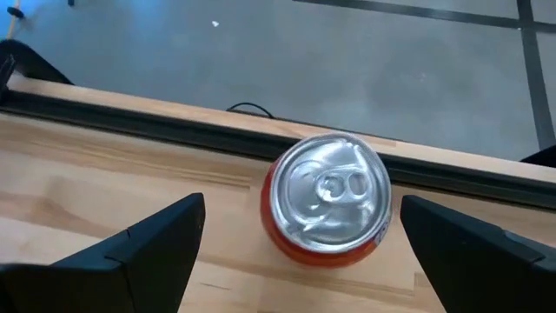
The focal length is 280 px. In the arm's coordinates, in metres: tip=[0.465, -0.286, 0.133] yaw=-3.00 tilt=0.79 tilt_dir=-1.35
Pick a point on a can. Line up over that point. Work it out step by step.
Can: at (327, 189)
Going straight down, the gripper lands at: (309, 211)
Gap right in the image ≈ 0.008 m
Gap up in the image ≈ 0.009 m
Image right, in the arm's axes = (cos(yaw), sin(yaw)) = (cos(-3.00), sin(-3.00)) = (-0.990, -0.141)
Image up, in the arm's axes = (-sin(yaw), cos(yaw)) = (0.141, -0.990)
Move = gap right × image right + gap up × image up = 0.008 × (-0.990, -0.141) + 0.009 × (0.141, -0.990) = (-0.007, -0.010) m
Goal = tip + move = (0.465, -0.286) + (-0.007, -0.010) = (0.458, -0.296) m
Distance to move = √((-0.007)² + (-0.010)²) = 0.012 m
Lined up before moving (within 0.02 m)? 0.012 < 0.02, so yes
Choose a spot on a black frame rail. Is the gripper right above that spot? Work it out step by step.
Black frame rail: at (499, 187)
Going straight down, the gripper lands at: (309, 211)
Gap right in the image ≈ 0.166 m
Gap up in the image ≈ 0.048 m
Image right, in the arm's axes = (cos(yaw), sin(yaw)) = (cos(-3.00), sin(-3.00)) = (-0.990, -0.141)
Image up, in the arm's axes = (-sin(yaw), cos(yaw)) = (0.141, -0.990)
Move = gap right × image right + gap up × image up = 0.166 × (-0.990, -0.141) + 0.048 × (0.141, -0.990) = (-0.158, -0.071) m
Goal = tip + move = (0.465, -0.286) + (-0.158, -0.071) = (0.307, -0.357) m
Distance to move = √((-0.158)² + (-0.071)²) = 0.173 m
Lined up (within 0.02 m)? 0.173 ≥ 0.02, so no
